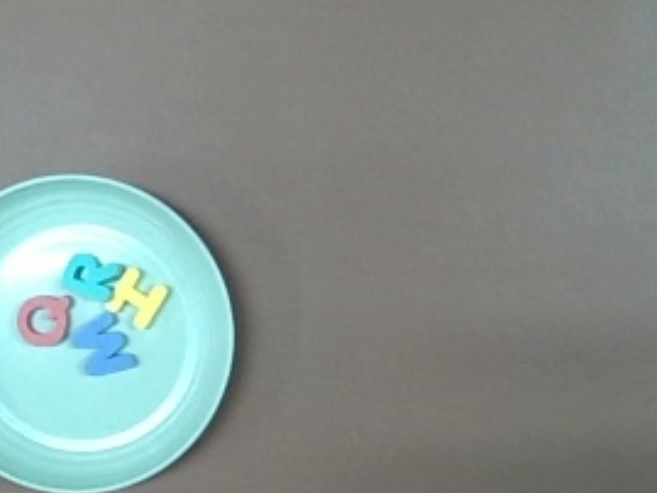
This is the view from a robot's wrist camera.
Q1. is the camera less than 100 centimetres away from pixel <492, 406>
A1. Yes.

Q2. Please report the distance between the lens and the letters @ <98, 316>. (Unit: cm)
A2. Around 59.3 centimetres.

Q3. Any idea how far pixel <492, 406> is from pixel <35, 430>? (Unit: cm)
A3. Around 29.6 centimetres.

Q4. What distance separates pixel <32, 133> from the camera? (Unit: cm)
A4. Around 59.8 centimetres.

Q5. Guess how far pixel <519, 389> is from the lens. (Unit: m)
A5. Around 0.621 metres.

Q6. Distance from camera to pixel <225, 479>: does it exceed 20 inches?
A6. Yes.

